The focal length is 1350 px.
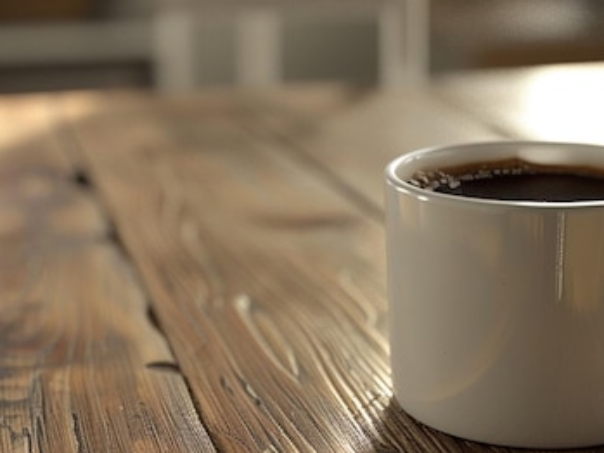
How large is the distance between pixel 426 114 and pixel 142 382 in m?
0.64

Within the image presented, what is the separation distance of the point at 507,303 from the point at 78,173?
60 centimetres

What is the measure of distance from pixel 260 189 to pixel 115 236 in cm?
15

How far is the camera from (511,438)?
0.55 m

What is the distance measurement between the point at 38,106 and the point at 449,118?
407 millimetres

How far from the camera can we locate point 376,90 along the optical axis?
4.46ft

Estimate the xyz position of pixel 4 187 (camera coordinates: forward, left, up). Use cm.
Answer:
(104, 23, 3)

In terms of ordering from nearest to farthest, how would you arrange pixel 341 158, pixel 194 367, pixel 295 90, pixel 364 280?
pixel 194 367 → pixel 364 280 → pixel 341 158 → pixel 295 90

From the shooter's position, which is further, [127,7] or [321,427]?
[127,7]

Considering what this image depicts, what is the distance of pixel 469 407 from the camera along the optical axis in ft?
1.82

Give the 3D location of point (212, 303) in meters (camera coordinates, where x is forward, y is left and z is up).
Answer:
(0.76, 0.05, -0.04)

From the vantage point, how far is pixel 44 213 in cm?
96

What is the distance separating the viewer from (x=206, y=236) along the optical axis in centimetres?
91

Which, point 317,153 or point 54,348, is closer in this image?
point 54,348

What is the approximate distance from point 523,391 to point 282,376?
0.15m

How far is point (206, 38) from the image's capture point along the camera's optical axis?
3.75 metres

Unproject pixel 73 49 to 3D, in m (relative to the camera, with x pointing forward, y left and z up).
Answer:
(3.30, 0.56, 0.43)

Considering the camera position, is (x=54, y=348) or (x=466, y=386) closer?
(x=466, y=386)

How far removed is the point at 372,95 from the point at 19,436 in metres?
0.81

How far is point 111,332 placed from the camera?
28.3 inches

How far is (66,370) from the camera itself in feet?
2.19

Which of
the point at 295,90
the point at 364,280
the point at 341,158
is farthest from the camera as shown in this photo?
the point at 295,90

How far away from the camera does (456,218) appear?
0.54 m
